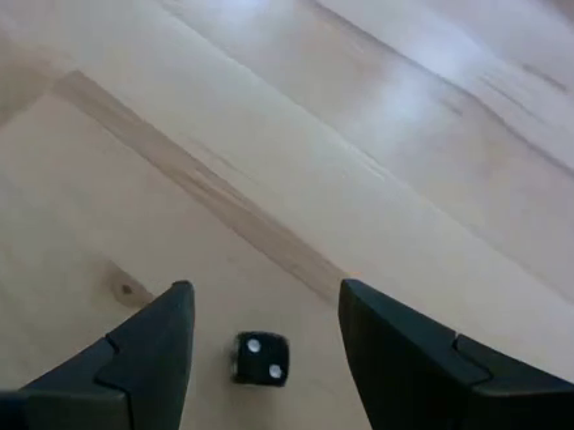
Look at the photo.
Q1. Does the small black die measure wider than 4 cm across? Return JSON.
A1. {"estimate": false}

